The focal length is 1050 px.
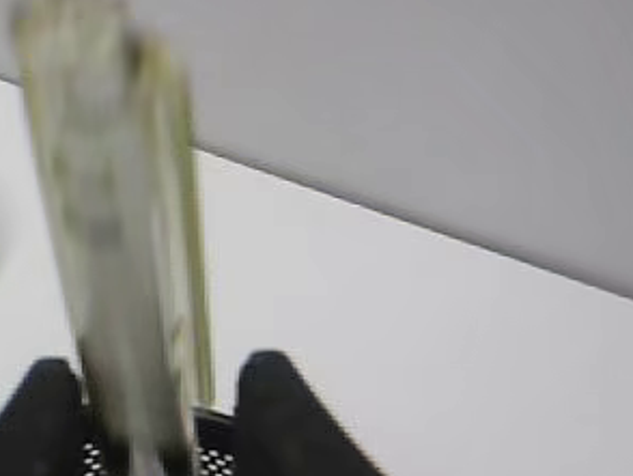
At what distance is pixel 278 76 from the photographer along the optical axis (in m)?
0.31

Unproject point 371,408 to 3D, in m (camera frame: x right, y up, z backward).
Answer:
(0.014, -0.044, -0.276)

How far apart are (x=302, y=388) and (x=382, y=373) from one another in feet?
0.58

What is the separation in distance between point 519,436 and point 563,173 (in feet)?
0.24

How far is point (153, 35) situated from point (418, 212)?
0.319ft

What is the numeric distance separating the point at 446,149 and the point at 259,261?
0.06 m

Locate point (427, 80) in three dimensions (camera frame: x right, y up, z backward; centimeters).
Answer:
(3.0, 4.3, -29.6)

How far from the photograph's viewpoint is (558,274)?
322mm

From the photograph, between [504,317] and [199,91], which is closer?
[504,317]

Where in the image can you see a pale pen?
[117,238]

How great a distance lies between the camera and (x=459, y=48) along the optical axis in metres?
0.28

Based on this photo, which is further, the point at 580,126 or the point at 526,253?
the point at 526,253

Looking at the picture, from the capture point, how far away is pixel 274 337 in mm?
288

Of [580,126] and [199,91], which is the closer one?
[580,126]

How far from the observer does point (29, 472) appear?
90 millimetres

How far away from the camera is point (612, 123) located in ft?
0.93

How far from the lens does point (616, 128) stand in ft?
0.93

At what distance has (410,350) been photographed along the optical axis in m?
0.29
